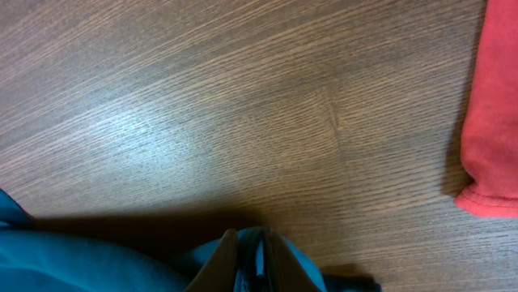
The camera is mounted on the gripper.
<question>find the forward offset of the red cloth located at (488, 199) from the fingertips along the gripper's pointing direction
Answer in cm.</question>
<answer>6.3 centimeters</answer>
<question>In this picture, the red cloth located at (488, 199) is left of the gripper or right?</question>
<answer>right</answer>
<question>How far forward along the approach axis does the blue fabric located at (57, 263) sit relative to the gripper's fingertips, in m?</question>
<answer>0.096 meters</answer>
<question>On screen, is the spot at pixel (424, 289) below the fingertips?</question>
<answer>yes</answer>
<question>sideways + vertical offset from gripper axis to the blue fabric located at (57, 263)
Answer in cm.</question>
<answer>left: 18.1 centimeters, down: 12.3 centimeters</answer>
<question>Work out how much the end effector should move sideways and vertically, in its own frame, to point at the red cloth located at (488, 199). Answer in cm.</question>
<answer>right: 14.4 centimeters, down: 2.7 centimeters</answer>
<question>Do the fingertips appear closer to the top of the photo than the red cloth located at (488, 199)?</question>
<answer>no</answer>
